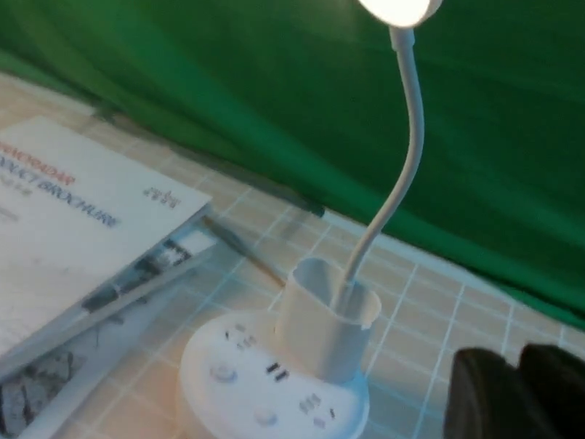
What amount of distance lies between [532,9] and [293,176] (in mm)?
274

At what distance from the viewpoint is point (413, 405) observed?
503mm

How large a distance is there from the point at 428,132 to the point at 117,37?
1.190 feet

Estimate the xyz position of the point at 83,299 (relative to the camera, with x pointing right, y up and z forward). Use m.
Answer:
(-0.147, -0.056, 0.458)

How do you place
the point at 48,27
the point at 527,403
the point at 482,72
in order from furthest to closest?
the point at 48,27, the point at 482,72, the point at 527,403

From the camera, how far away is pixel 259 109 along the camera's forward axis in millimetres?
710

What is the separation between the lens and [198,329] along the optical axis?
51.3cm

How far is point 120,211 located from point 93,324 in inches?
4.54

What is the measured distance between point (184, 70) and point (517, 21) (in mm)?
346

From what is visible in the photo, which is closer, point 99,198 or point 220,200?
point 99,198

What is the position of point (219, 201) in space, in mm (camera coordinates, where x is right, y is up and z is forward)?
(-74, 18, 666)

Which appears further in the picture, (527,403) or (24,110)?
(24,110)

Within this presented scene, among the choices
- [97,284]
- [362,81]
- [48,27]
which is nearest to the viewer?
[97,284]

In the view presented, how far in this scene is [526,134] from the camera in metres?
0.615

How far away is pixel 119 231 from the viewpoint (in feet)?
1.721

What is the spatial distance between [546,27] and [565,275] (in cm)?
23.3

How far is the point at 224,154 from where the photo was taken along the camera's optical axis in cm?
72.5

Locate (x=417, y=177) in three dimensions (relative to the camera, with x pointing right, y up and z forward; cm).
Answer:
(12.4, 4.2, 66.5)

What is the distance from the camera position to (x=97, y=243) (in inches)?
19.96

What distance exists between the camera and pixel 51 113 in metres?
0.726

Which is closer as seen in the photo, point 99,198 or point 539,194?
point 99,198

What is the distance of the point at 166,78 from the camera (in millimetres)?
731

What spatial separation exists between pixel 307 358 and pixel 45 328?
17.8cm
